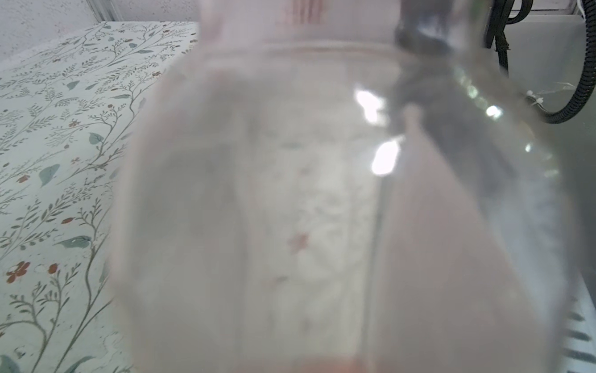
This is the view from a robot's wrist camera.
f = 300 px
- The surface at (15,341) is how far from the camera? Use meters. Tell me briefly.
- Around 0.228 meters.
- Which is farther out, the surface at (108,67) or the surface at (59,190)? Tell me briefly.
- Farther: the surface at (108,67)
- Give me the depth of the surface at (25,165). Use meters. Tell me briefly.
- Close to 0.366 meters.
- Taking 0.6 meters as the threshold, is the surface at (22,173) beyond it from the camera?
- no
